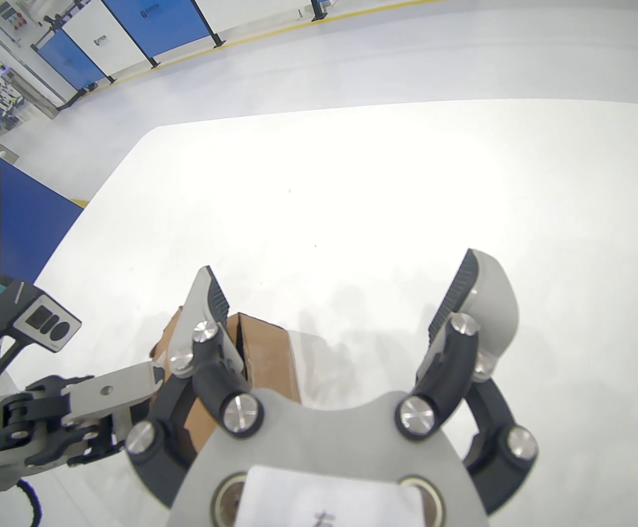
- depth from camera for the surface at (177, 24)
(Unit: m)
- 2.962 m.
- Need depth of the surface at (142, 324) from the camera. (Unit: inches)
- 12.0 in.
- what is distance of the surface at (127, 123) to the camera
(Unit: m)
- 2.699 m.
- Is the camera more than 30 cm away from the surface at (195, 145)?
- Yes.
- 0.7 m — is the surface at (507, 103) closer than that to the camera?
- Yes.
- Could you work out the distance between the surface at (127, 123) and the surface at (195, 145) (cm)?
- 335.3 cm.
